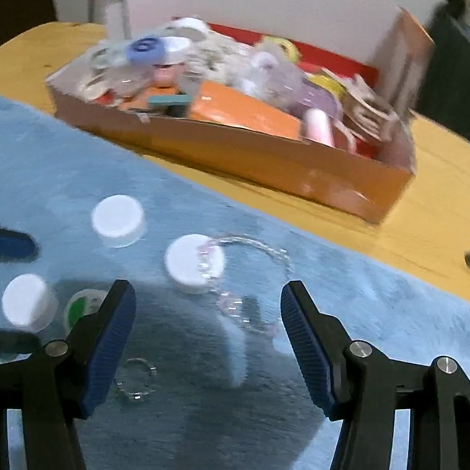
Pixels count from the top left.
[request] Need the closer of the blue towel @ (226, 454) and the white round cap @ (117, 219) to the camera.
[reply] the blue towel
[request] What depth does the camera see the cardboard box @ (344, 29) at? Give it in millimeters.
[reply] 272 millimeters
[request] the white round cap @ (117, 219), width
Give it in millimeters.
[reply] 31 millimeters
